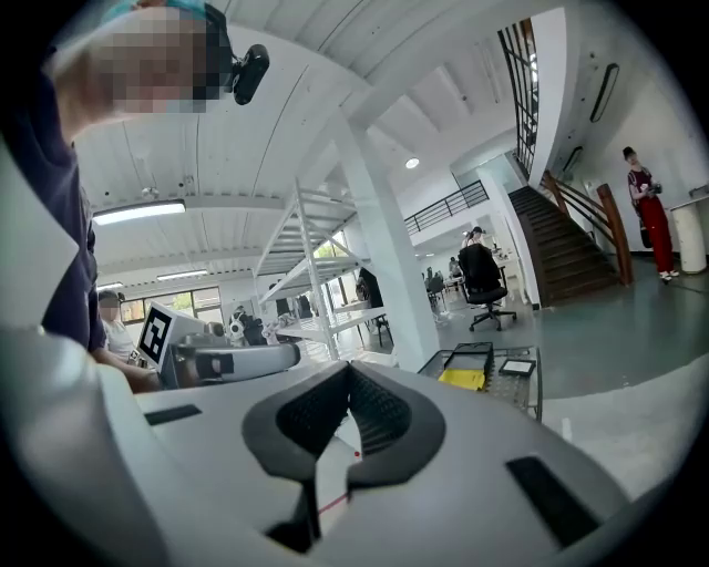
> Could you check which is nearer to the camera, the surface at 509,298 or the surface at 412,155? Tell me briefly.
The surface at 509,298 is nearer the lens.
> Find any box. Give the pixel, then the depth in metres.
462,378, 0.66 m
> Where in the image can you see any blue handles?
I don't see the blue handles anywhere in the frame.
